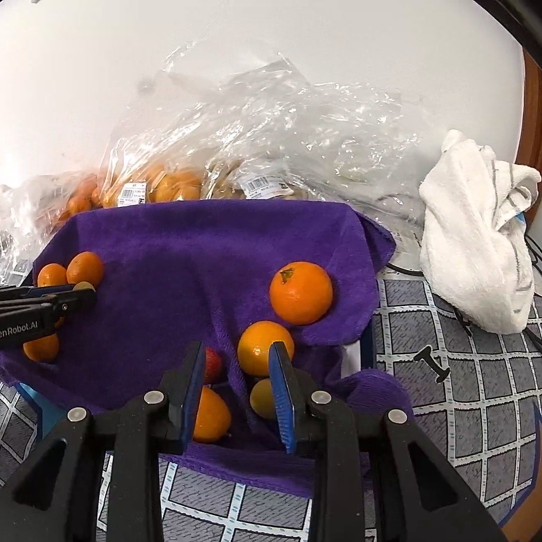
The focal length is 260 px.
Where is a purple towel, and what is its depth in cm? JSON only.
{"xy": [189, 269], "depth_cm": 22.7}
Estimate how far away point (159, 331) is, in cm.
18.8
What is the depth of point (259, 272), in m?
0.213
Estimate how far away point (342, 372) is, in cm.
14.0
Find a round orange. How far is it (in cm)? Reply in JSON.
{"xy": [299, 290], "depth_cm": 15.5}
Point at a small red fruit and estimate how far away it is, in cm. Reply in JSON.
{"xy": [214, 364], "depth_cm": 15.1}
